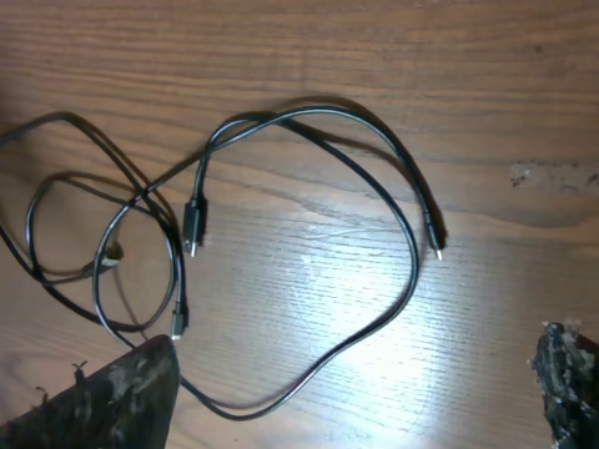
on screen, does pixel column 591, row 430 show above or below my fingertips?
Pixel column 591, row 430 appears below the fingertips in the image.

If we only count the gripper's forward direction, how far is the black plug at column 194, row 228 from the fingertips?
Something like 19.6 centimeters.

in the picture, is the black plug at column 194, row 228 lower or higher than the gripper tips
The black plug at column 194, row 228 is higher in the picture.

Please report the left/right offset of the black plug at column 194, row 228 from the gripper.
Roughly 11.4 centimeters left for the black plug at column 194, row 228.

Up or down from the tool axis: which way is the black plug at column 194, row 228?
In the gripper's frame, the vertical direction toward the black plug at column 194, row 228 is down.

